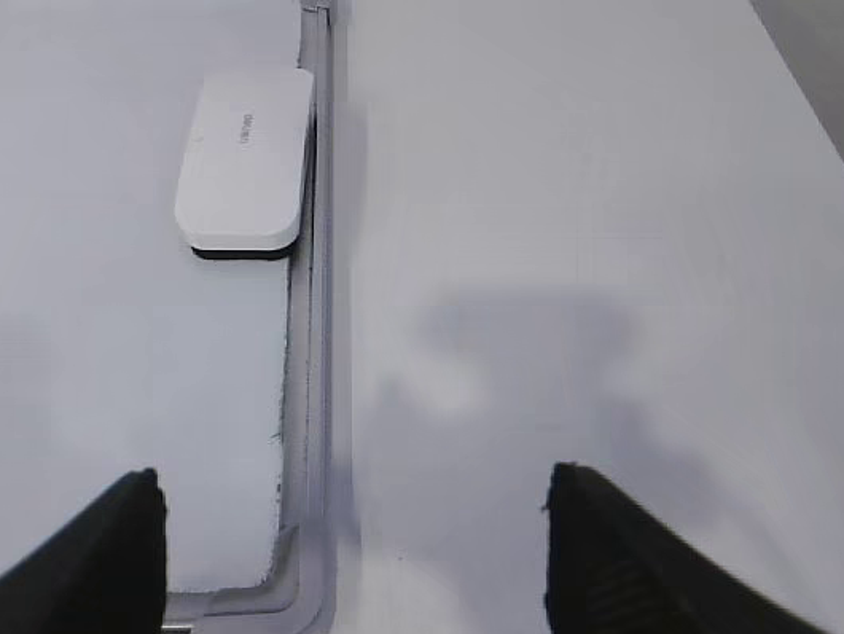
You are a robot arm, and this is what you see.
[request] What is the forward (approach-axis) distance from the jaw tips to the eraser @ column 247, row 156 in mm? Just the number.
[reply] 308
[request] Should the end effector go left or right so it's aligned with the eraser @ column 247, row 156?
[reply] left
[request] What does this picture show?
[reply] It shows a close view of a white board with a worn edge and a grey frame on a pale surface, a white eraser-like block lying on the board, and two black gripper tips at the bottom.
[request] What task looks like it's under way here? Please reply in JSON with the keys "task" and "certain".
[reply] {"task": "possibly picking up the white eraser-like block or wiping the white board with it", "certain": false}
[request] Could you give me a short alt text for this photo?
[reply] A white rounded block with a dark underside rests near the edge of a framed white board, with two dark gripper fingers in the foreground.
